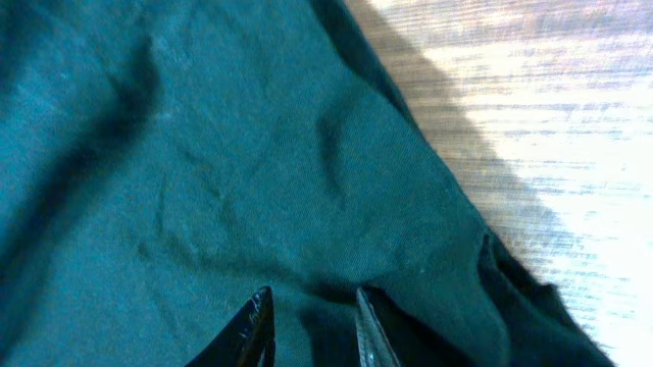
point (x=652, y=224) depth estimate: 77 mm.
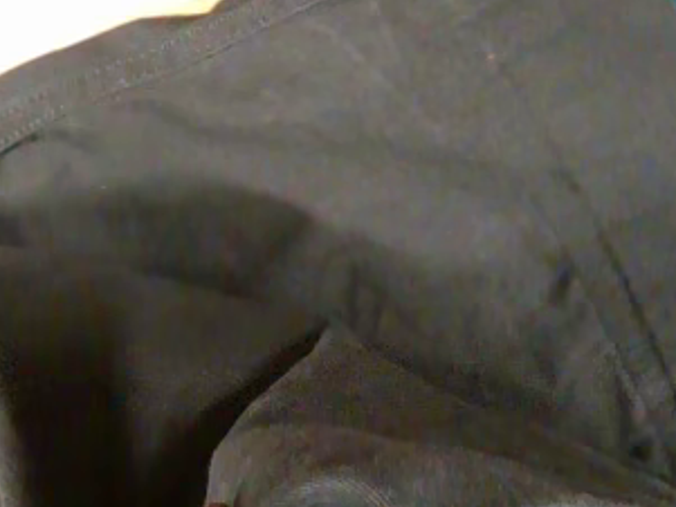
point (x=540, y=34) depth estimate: 206 mm.
